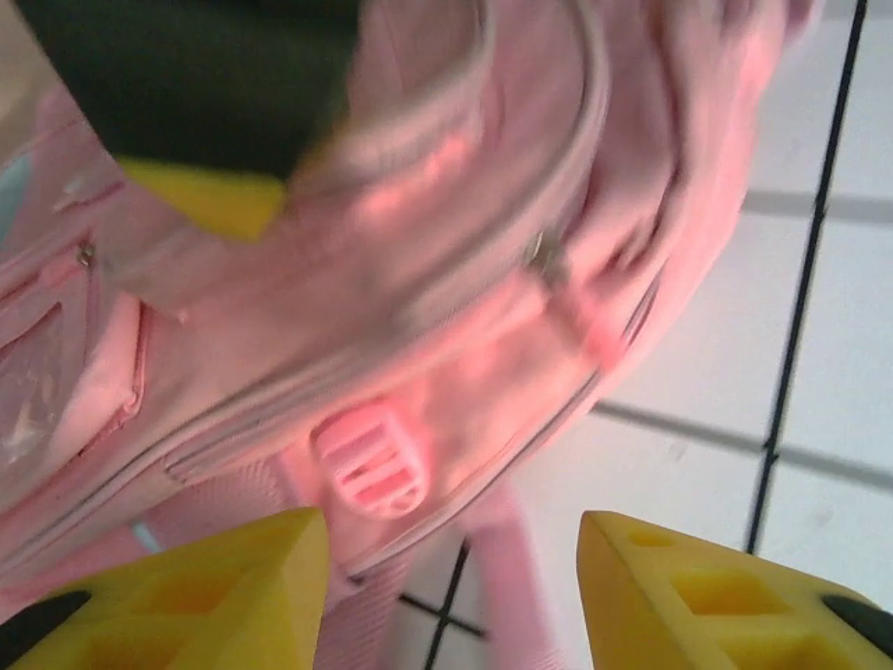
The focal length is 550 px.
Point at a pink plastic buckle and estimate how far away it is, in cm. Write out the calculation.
Pixel: (373, 454)
Edge pixels: (352, 409), (405, 514)
Apparent size = sqrt((405 - 352)**2 + (514 - 409)**2) = 118 px
Physical size ~ 4.0 cm
Depth = focal length * physical size / apparent size = 550 * 4.0 / 118 = 18.6 cm
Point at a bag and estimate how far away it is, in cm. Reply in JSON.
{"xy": [522, 203], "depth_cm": 15.0}
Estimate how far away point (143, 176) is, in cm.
11.7
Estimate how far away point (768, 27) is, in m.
0.196
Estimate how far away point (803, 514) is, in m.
0.189
